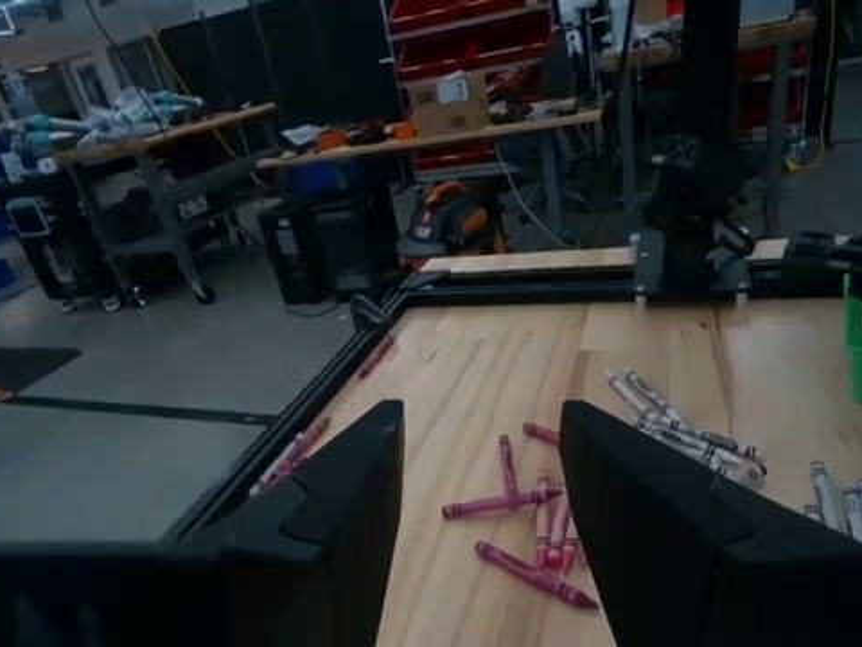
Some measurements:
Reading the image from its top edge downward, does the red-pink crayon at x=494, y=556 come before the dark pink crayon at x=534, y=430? no
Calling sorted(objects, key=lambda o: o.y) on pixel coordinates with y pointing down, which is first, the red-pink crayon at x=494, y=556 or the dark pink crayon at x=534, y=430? the dark pink crayon
